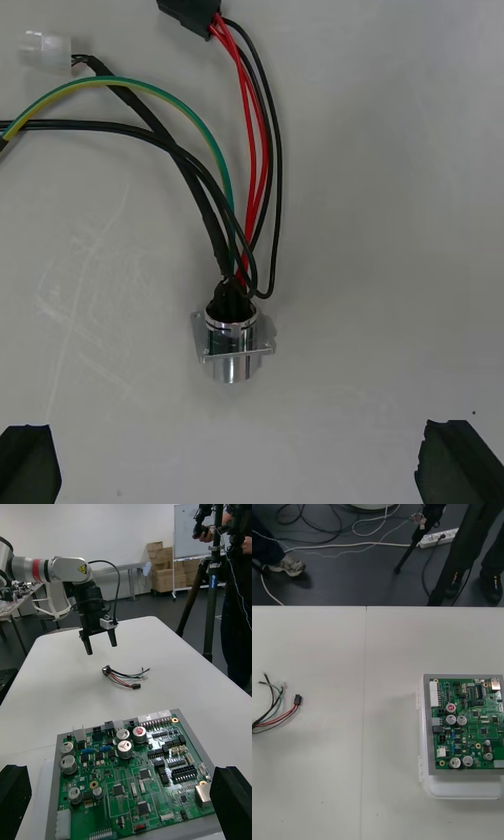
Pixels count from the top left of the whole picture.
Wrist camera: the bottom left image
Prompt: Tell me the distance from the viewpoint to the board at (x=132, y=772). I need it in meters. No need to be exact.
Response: About 0.25 metres

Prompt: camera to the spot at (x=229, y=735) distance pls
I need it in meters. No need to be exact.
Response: About 0.44 metres

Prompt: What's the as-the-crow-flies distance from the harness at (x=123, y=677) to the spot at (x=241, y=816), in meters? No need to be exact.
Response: About 0.63 metres

